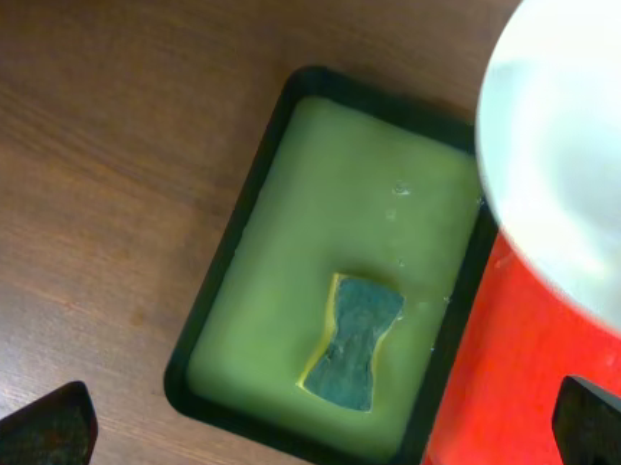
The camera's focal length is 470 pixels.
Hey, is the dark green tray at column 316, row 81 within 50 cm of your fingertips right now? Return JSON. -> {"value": true}
